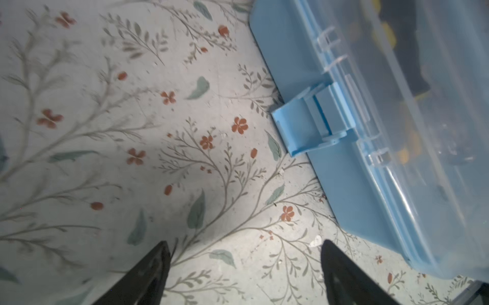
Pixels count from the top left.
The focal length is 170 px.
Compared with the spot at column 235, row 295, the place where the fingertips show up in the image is higher.
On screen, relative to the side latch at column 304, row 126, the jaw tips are lower.
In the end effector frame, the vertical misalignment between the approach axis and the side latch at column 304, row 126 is 3.8 centimetres up.
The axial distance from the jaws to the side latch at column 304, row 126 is 8.5 centimetres.
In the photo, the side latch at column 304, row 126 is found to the right of the gripper.
